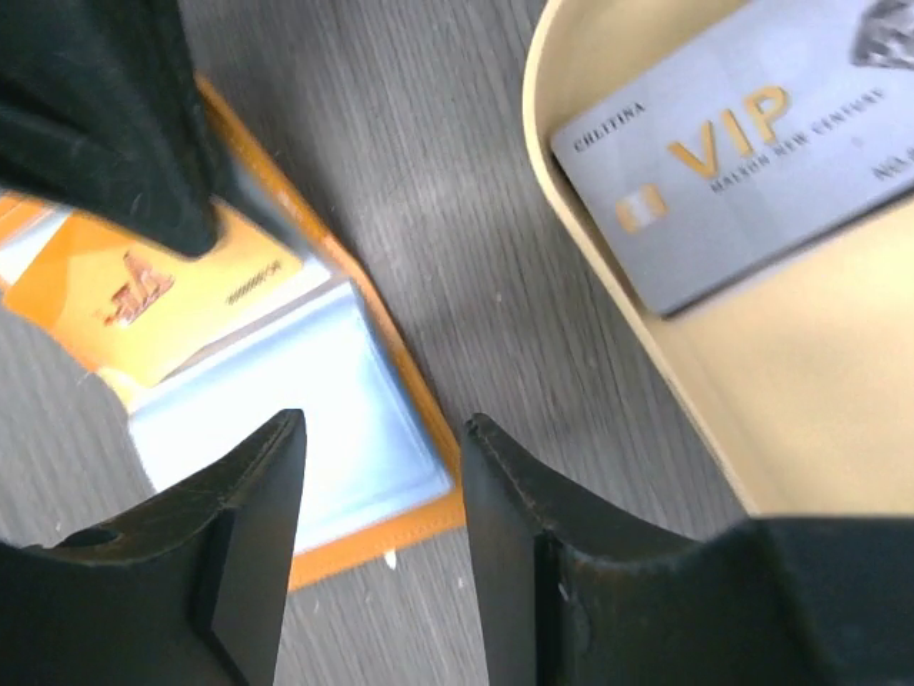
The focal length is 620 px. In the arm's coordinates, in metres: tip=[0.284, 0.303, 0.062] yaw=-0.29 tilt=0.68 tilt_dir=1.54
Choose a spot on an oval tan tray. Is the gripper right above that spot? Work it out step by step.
Oval tan tray: at (879, 372)
Spot straight below the gripper: (406, 384)
Gap right in the picture ≈ 0.125 m
Gap up in the picture ≈ 0.010 m
Picture right, in the arm's axes = (cos(yaw), sin(yaw)) = (cos(-0.29), sin(-0.29)) = (0.958, -0.286)
Picture up, in the arm's axes = (-sin(yaw), cos(yaw)) = (0.286, 0.958)
Move = gap right × picture right + gap up × picture up = 0.125 × (0.958, -0.286) + 0.010 × (0.286, 0.958) = (0.123, -0.026) m
New position = tip + move = (0.284, 0.303) + (0.123, -0.026) = (0.407, 0.277) m
Length of the move = √(0.123² + (-0.026)²) = 0.126 m
Lined up (within 0.02 m)? 0.126 ≥ 0.02, so no
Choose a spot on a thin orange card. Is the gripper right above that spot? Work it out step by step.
Thin orange card: at (152, 293)
Spot straight below the gripper: (406, 384)
Gap right in the picture ≈ -0.075 m
Gap up in the picture ≈ 0.028 m
Picture right, in the arm's axes = (cos(yaw), sin(yaw)) = (cos(-0.29), sin(-0.29)) = (0.958, -0.286)
Picture up, in the arm's axes = (-sin(yaw), cos(yaw)) = (0.286, 0.958)
Move = gap right × picture right + gap up × picture up = -0.075 × (0.958, -0.286) + 0.028 × (0.286, 0.958) = (-0.064, 0.048) m
New position = tip + move = (0.284, 0.303) + (-0.064, 0.048) = (0.220, 0.351) m
Length of the move = √((-0.064)² + 0.048²) = 0.080 m
Lined up (within 0.02 m)? 0.080 ≥ 0.02, so no
